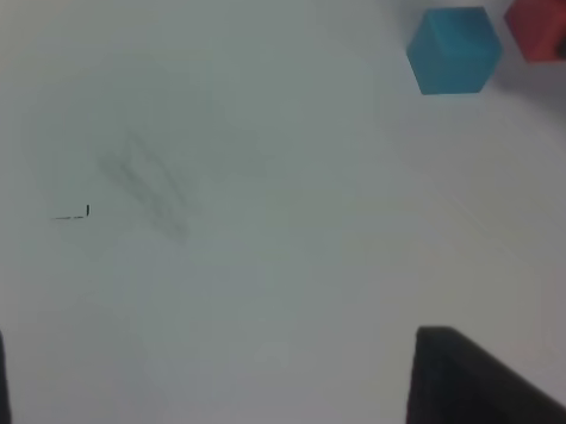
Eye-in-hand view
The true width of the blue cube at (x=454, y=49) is six centimetres.
